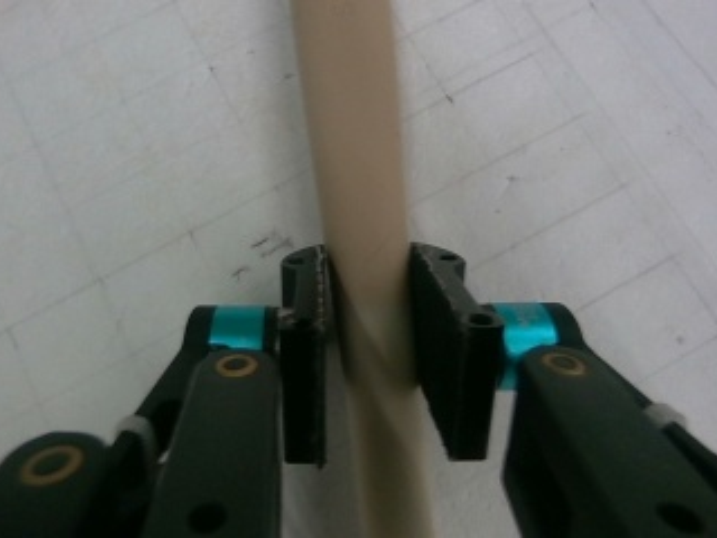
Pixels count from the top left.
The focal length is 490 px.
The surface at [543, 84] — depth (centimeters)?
12.4 centimeters
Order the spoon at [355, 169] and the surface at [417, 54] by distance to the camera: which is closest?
The spoon at [355, 169]
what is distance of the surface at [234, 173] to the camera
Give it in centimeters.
11.7 centimeters
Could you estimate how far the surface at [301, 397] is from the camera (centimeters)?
6.9 centimeters
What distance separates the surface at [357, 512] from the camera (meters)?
0.105 meters
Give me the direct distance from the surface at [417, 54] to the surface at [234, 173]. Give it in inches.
2.2 inches
